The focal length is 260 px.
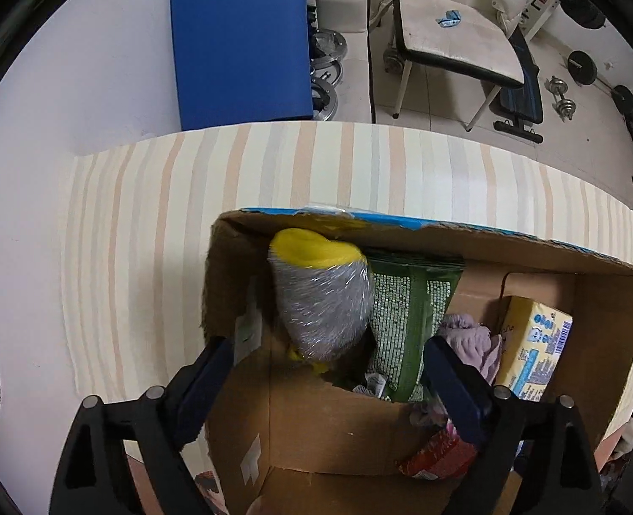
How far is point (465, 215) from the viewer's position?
0.200 m

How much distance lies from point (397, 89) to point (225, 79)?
771 mm

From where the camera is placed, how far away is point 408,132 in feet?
0.686

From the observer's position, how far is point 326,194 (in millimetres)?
213

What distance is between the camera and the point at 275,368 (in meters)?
0.205

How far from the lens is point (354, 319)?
0.147m

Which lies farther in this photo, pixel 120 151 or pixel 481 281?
pixel 120 151

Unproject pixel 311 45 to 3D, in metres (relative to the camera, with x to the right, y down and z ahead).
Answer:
(-0.020, -0.533, 0.493)

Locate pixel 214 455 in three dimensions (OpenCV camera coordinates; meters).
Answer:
(-0.058, 0.109, 0.105)

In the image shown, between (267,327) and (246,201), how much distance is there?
0.357ft

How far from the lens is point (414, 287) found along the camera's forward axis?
157 mm

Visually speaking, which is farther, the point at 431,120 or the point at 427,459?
the point at 431,120

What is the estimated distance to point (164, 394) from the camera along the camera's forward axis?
0.064 m

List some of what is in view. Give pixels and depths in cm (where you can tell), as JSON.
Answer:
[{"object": "striped table", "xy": [155, 231], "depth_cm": 22.6}, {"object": "cardboard box", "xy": [536, 248]}, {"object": "pale yellow pack", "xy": [536, 337], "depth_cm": 14.0}, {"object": "soft lilac cloth", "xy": [472, 341], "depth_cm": 15.2}, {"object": "white chair", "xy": [459, 45]}, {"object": "crinkled green packet", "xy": [401, 311], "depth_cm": 15.3}]

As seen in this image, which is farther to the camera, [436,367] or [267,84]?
[267,84]

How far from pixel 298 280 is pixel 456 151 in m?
0.194

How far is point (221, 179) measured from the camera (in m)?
0.221

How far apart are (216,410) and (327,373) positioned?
10.8cm
